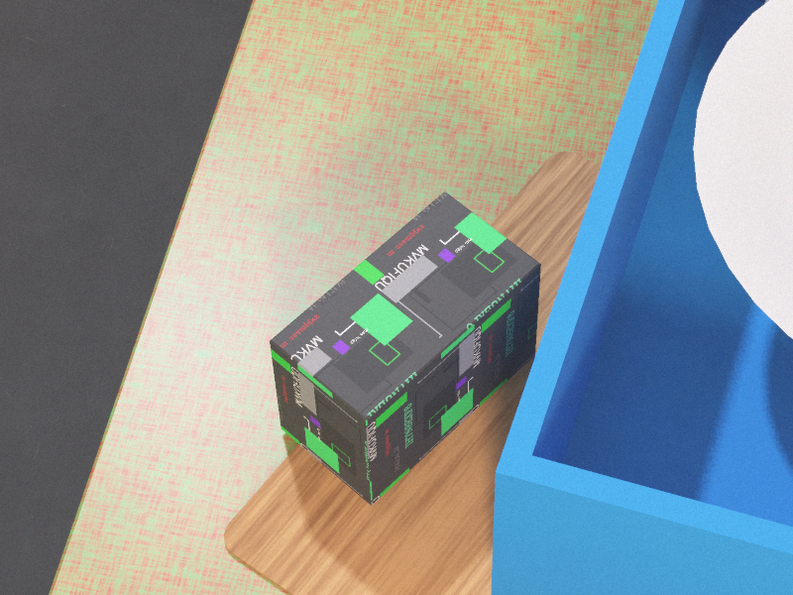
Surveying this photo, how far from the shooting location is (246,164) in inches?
43.67

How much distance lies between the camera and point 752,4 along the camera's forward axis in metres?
1.156

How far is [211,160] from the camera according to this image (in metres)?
1.111

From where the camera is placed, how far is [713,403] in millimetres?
1016

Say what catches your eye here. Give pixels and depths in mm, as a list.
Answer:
- box (406, 346): 946 mm

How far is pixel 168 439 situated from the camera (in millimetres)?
1017

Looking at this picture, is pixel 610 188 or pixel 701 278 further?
pixel 701 278

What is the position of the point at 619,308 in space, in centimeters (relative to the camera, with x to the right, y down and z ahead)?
(11.0, 0.6, 104.7)

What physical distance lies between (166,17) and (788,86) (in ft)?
3.711

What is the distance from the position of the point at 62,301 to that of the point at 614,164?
39.46 inches

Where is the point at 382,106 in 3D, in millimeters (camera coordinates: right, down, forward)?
(-8, -102, 1129)

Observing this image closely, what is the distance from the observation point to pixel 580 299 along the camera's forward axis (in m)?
0.910

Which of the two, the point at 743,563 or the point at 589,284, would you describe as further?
the point at 589,284

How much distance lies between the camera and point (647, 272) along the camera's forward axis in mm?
1059

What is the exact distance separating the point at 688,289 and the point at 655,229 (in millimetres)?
39

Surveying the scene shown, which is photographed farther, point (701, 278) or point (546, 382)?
point (701, 278)

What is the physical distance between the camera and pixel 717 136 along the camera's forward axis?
3.243ft

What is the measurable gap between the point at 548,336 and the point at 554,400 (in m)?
0.027
